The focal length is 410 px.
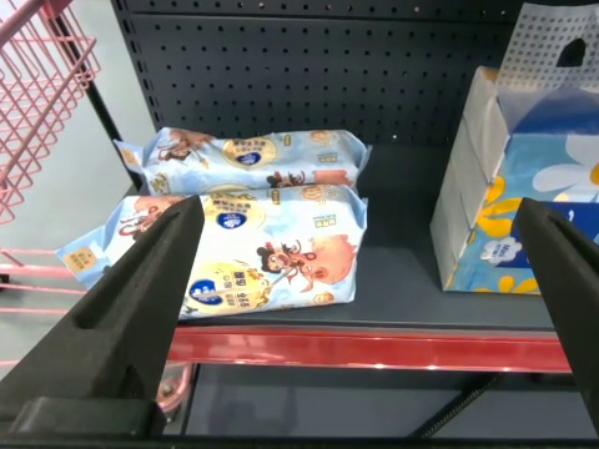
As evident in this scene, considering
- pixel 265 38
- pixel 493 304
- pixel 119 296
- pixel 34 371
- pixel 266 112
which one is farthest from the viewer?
pixel 266 112

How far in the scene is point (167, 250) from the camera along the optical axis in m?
0.106

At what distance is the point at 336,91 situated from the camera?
0.538 metres

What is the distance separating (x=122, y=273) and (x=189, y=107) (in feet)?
1.735

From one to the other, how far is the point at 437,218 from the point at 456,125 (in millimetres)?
174

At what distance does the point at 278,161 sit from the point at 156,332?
32.5 cm

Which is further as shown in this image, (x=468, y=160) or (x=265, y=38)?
(x=265, y=38)

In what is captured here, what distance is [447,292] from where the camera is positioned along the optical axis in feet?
1.389

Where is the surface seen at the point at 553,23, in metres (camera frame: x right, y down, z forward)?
(0.172, -0.136, 0.265)

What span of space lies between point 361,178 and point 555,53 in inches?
11.23

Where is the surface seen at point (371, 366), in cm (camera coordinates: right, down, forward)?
(7.3, 14.2, 40.8)

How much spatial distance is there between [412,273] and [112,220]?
0.977ft

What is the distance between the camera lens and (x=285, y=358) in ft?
1.341

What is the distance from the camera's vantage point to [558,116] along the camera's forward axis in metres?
0.282

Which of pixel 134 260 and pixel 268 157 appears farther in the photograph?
pixel 268 157

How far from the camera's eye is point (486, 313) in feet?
1.331

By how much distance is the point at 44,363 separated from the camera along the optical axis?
74 millimetres

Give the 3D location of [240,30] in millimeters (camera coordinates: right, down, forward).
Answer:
(-69, -230, 492)

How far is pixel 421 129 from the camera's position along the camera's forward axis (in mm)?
560

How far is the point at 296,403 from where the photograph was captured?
2.406ft

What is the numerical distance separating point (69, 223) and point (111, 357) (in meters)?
1.239

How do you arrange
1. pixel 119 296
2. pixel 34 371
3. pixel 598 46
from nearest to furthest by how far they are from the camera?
pixel 34 371
pixel 119 296
pixel 598 46

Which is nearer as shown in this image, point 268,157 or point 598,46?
point 598,46
